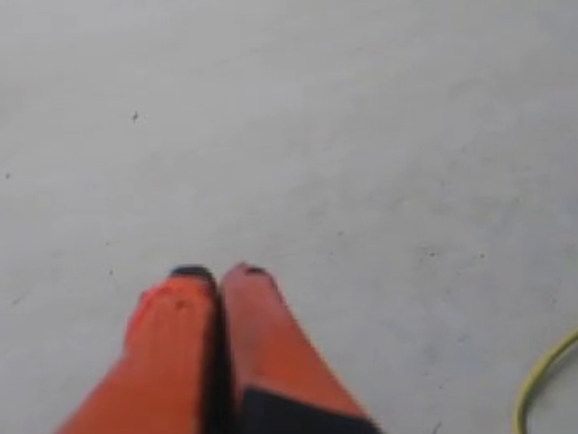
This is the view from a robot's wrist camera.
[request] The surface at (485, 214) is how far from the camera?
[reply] about 47.3 centimeters
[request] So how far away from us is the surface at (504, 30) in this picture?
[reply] about 56.1 centimeters
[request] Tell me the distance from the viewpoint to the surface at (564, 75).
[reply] about 53.5 centimeters
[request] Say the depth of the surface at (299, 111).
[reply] about 51.9 centimeters
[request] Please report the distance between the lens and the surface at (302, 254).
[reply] about 45.8 centimeters
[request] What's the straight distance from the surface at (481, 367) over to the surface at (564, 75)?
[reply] about 20.8 centimeters
